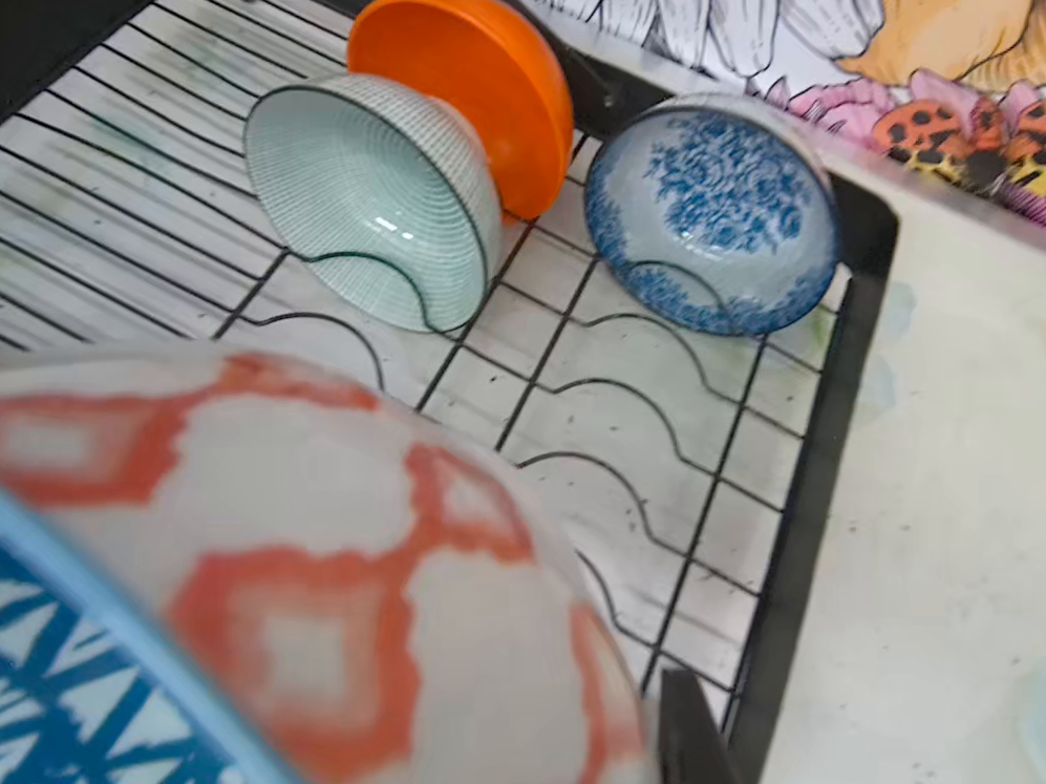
> In this image, would the blue floral bowl at (709, 195) be right or left of the patterned bowl at (366, 160)?
right
> Horizontal direction for moving the orange bowl at (436, 38) to the blue floral bowl at (709, 195)? (left/right)
right
> Should the blue floral bowl at (709, 195) go down or up in the frame in order to reach the orange bowl at (436, 38)?
up
> width of the patterned bowl at (366, 160) less than 18 cm? Answer yes or no.
yes
> Up or down: where is the orange bowl at (436, 38) in the image relative to the patterned bowl at (366, 160)?
up
